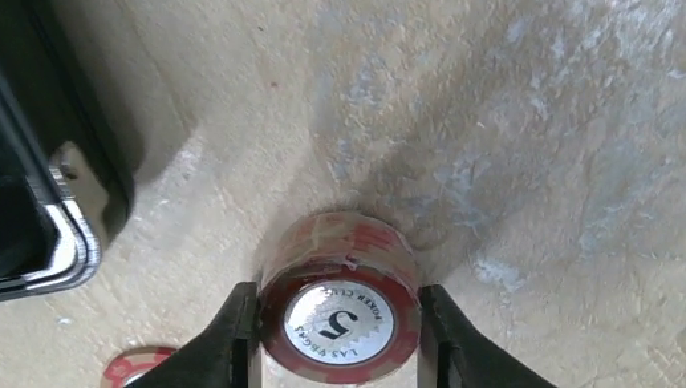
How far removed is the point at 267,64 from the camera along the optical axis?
128 mm

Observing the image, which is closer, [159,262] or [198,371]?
[198,371]

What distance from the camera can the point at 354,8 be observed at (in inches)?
4.81

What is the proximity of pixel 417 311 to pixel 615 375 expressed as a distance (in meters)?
0.075

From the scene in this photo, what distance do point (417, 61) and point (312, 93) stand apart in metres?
0.024

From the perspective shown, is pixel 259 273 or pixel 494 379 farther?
pixel 259 273

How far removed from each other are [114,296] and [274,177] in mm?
60

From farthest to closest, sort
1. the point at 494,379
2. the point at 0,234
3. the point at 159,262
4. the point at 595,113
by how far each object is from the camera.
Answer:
the point at 159,262 → the point at 595,113 → the point at 0,234 → the point at 494,379

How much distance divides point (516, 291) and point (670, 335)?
48 mm

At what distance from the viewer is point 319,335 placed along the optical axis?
5.34 inches

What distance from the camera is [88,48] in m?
0.128

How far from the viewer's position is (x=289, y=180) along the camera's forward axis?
0.461 feet

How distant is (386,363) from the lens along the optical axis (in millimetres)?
140

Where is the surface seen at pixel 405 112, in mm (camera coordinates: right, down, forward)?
(14, -18, 132)

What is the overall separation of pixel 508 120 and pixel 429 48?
0.081 feet

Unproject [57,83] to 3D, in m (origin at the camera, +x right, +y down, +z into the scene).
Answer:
(-0.054, -0.021, 0.111)

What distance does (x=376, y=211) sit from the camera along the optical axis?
5.64 inches

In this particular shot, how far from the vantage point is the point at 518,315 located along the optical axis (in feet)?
0.511

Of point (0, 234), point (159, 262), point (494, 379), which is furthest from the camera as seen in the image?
point (159, 262)

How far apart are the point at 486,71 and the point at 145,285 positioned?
0.104m

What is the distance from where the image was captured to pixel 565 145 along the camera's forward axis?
133 mm

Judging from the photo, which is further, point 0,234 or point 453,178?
point 453,178

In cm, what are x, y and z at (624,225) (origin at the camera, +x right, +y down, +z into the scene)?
(7.0, 0.8, 14.2)
